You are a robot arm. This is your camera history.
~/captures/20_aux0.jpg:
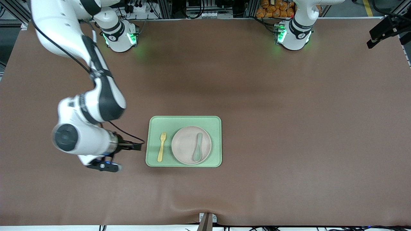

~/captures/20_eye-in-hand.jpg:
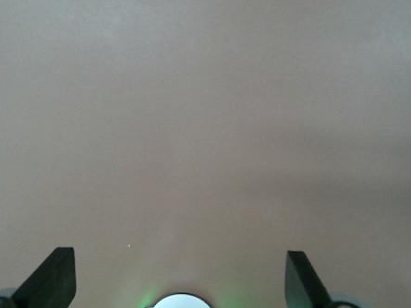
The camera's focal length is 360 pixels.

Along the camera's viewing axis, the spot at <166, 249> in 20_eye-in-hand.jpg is 758 mm out.
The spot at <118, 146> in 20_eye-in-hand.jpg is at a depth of 707 mm.
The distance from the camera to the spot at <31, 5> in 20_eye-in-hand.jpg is 646 mm.
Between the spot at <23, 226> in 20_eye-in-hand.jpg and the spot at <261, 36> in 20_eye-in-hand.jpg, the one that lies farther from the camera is the spot at <23, 226> in 20_eye-in-hand.jpg.
